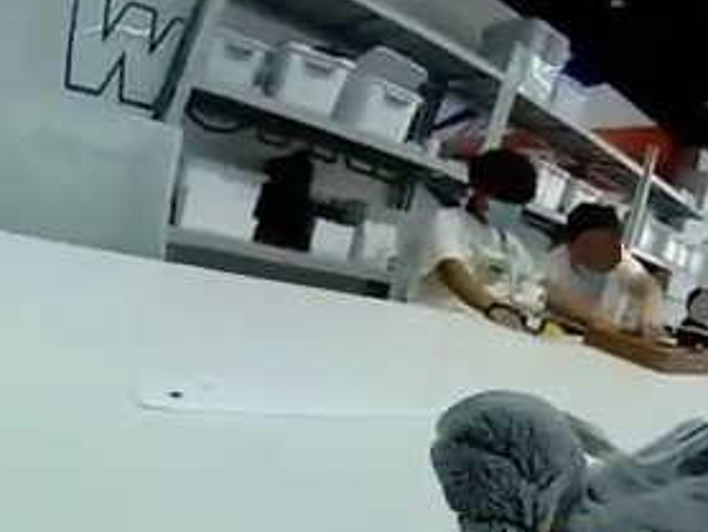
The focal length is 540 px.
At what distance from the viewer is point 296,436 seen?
0.350m

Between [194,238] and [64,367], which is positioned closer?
[64,367]

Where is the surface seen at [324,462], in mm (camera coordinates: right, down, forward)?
(-22, 120, 320)

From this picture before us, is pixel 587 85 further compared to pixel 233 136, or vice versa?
pixel 587 85

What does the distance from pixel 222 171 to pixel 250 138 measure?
47.4 centimetres

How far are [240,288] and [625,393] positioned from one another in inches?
24.38

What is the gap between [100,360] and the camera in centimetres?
38.5

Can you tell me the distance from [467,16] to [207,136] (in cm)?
178.7

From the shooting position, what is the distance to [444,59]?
2.543 m

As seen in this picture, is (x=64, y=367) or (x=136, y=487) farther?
(x=64, y=367)

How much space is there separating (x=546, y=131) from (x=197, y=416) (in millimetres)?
3269

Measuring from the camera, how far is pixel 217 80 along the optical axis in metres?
2.049

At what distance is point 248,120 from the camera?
2.588m

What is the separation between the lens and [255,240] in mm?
2421

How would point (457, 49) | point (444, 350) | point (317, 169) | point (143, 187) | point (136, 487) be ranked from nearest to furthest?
point (136, 487)
point (444, 350)
point (143, 187)
point (457, 49)
point (317, 169)

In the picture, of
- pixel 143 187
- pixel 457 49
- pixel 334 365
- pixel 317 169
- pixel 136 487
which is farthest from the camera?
pixel 317 169

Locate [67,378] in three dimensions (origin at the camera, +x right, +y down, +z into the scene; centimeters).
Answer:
(-20.7, 7.1, 33.7)

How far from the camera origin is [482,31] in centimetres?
318.1

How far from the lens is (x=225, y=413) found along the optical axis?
0.359 metres

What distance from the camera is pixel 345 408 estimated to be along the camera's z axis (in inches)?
16.89

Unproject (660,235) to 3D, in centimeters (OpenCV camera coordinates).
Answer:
(236.1, -27.2, 370.9)

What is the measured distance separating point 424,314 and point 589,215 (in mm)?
940

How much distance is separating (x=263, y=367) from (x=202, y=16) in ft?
7.356
